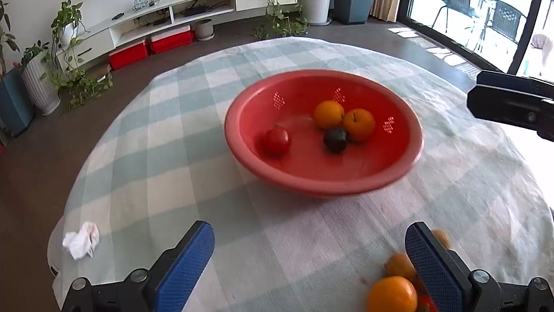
The breadth of the tomato located at x=277, y=140 is about 3.2 cm.
Depth comparison of the red plastic bowl and the tomato located at x=277, y=140: the farther is the red plastic bowl.
